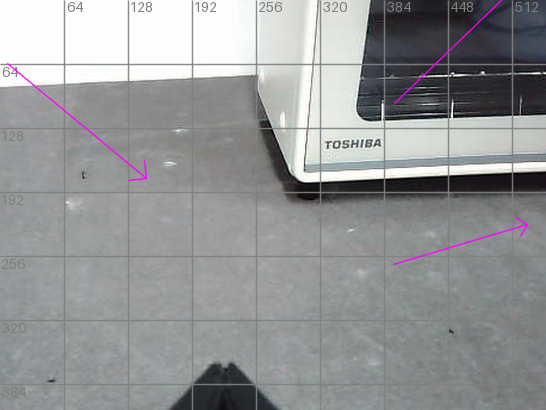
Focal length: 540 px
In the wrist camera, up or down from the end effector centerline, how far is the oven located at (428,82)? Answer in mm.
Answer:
up 63
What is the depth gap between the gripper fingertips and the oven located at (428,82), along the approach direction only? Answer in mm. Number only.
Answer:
281
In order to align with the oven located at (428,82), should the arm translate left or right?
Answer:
right
